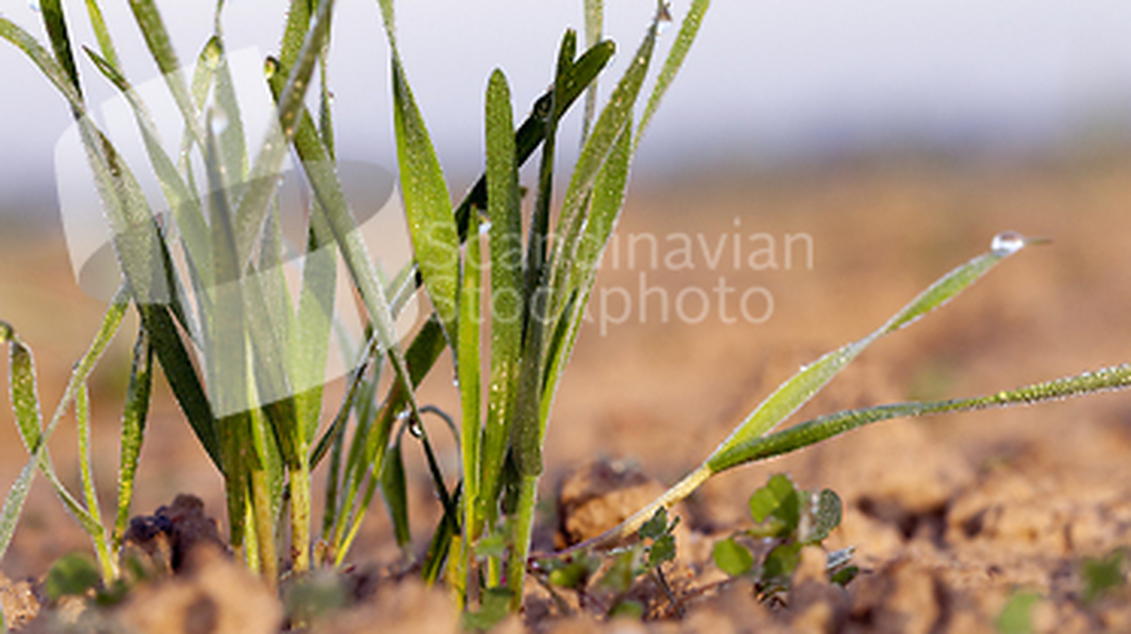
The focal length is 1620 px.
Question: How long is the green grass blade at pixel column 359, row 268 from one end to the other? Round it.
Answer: 7 cm or so.

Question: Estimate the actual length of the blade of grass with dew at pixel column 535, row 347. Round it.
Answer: About 8 cm.

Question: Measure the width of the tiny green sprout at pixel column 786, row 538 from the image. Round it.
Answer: My estimate is 2 cm.

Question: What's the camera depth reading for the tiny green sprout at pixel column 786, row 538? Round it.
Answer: The tiny green sprout at pixel column 786, row 538 sits about 25 cm away.

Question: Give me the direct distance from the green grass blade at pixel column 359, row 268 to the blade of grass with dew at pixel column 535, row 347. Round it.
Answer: Approximately 3 cm.

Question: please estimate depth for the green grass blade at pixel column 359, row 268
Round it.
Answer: It's about 24 cm away.

